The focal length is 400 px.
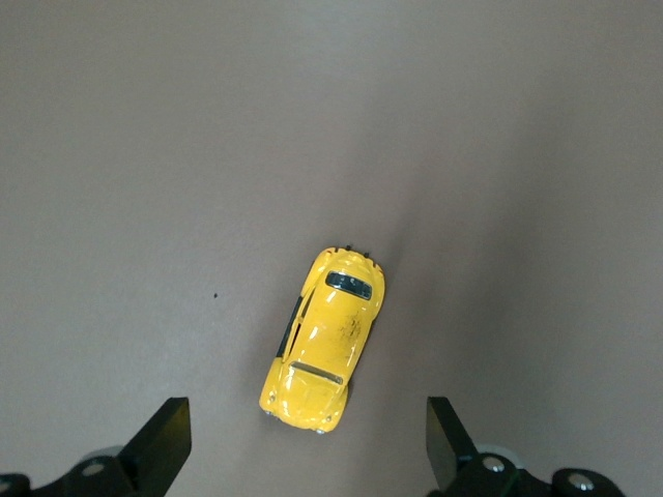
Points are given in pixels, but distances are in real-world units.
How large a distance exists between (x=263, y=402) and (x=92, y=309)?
117 mm

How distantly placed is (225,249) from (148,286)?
0.167 ft

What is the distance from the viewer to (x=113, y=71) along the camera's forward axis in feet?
0.820

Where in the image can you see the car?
[323, 335]

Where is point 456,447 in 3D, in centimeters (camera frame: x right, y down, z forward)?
(3.5, 5.6, 11.5)

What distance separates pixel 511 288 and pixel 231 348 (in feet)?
0.597

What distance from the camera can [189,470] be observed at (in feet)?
0.774

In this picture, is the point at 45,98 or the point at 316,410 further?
the point at 45,98

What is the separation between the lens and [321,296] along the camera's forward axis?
0.224 meters

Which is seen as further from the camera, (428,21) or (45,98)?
(428,21)

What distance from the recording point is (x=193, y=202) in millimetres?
248

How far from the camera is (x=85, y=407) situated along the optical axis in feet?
0.768

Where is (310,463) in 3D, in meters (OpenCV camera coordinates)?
(-0.015, 0.128, 0.242)

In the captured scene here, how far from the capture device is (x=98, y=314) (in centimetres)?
23.9

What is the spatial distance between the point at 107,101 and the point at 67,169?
1.90 inches

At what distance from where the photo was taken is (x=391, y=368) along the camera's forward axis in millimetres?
251

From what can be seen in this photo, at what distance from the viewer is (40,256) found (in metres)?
0.239

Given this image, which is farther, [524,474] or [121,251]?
[121,251]
